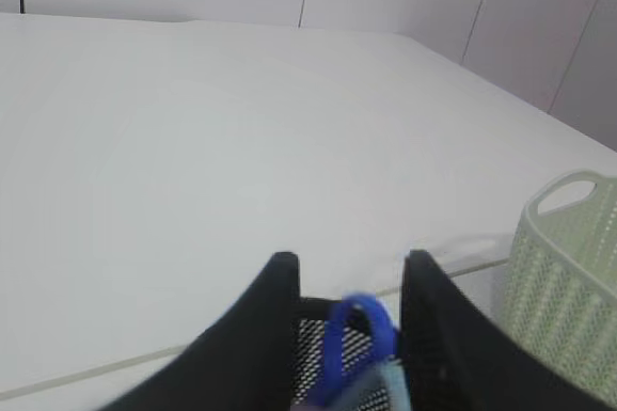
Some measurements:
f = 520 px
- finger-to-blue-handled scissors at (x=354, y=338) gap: 73 millimeters
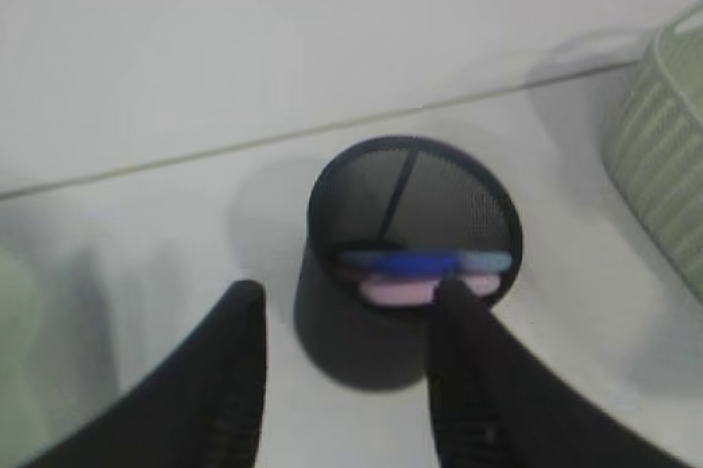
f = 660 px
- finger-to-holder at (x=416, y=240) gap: 195 millimeters
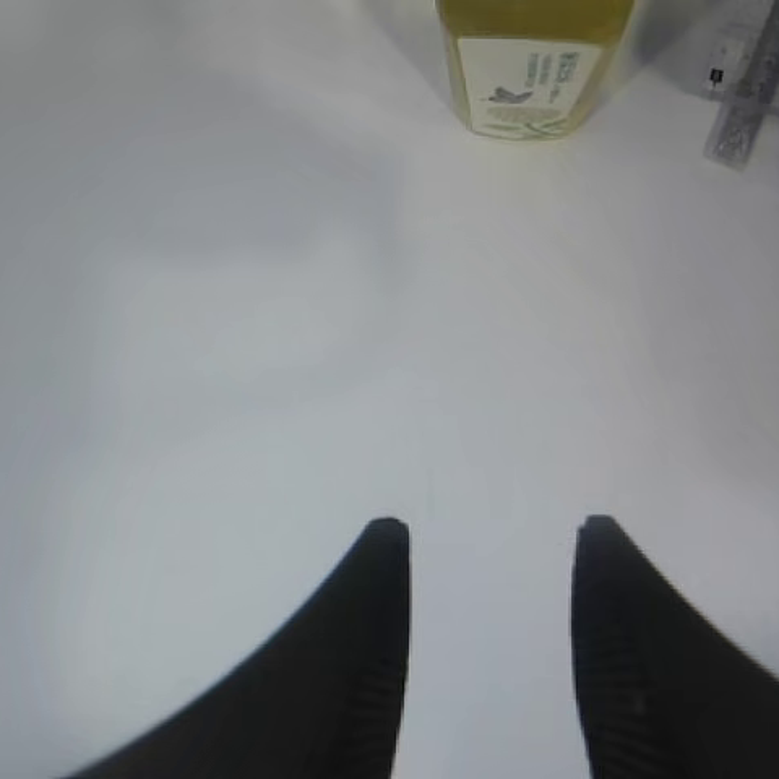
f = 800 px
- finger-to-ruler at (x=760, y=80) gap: 305 millimeters
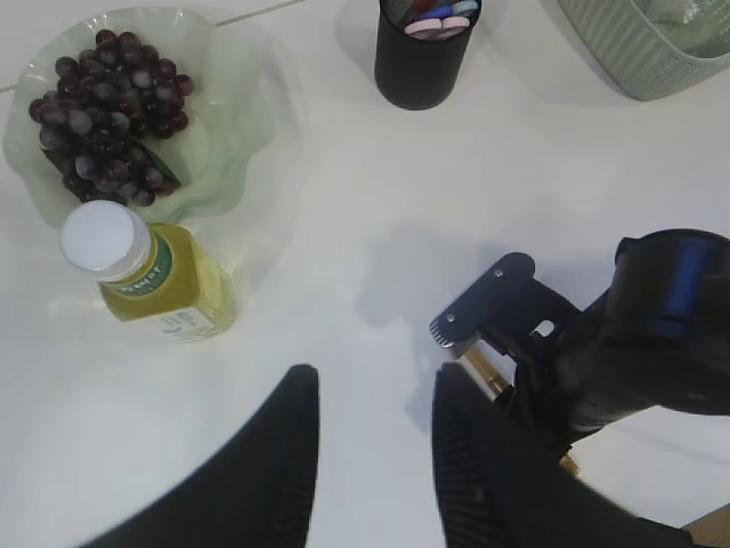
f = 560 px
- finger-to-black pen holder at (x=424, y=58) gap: 388 millimeters
